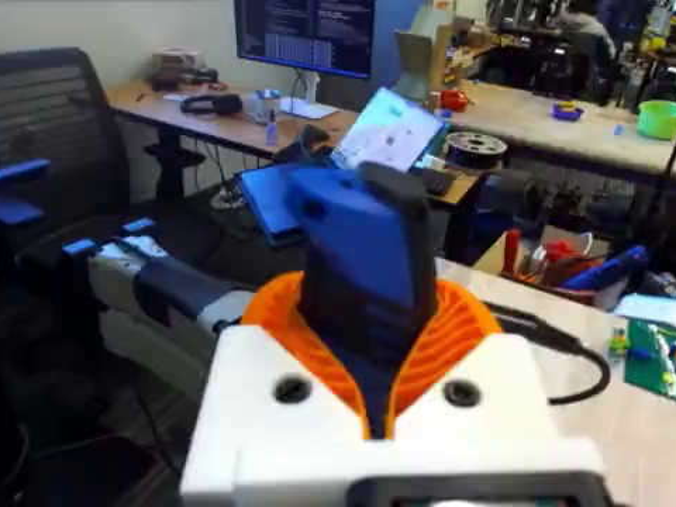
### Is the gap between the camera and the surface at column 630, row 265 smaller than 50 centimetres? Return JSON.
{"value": false}

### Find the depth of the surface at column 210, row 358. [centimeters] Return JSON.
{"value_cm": 43.8}

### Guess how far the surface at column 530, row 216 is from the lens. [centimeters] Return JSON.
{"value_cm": 291.8}

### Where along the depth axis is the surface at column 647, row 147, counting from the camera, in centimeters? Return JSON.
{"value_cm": 210.0}

